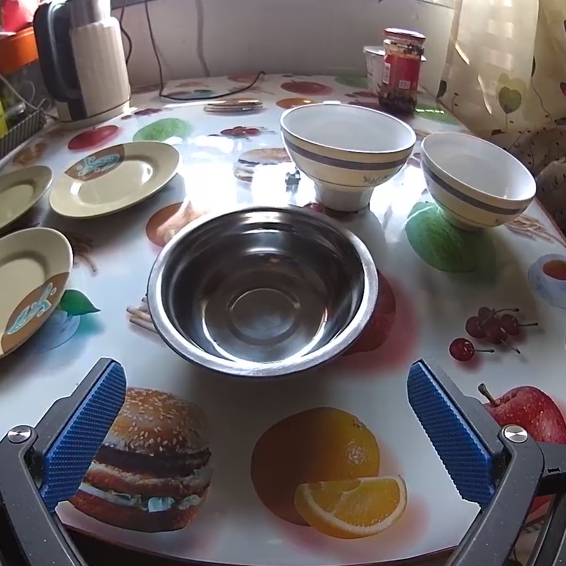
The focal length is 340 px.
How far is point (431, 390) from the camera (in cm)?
8.9
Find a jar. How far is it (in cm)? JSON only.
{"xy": [403, 45], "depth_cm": 39.7}
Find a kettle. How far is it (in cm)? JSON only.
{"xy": [78, 37], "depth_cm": 38.9}
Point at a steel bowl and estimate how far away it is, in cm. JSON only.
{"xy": [256, 289], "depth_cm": 22.8}
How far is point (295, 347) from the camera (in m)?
0.20
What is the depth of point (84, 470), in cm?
7.1
